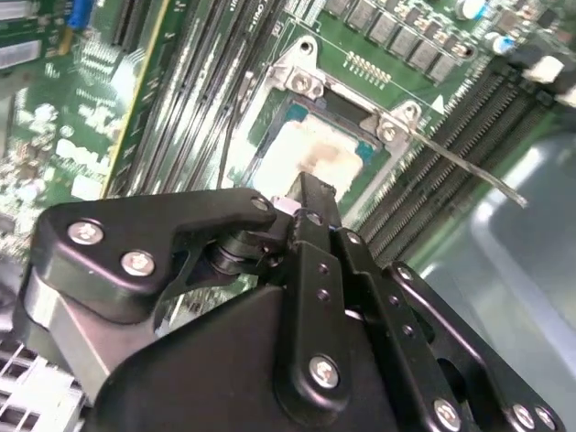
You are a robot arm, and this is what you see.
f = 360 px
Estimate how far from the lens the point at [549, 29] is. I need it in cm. I'd say 15.0 cm.
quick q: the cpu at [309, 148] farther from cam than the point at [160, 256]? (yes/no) Yes.
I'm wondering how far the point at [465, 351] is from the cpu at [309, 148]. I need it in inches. I'd say 4.2 in.
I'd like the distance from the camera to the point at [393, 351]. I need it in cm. I'd estimate 7.9 cm.
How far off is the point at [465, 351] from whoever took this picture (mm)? Looks like 99 mm.
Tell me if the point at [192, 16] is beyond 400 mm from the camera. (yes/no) No.
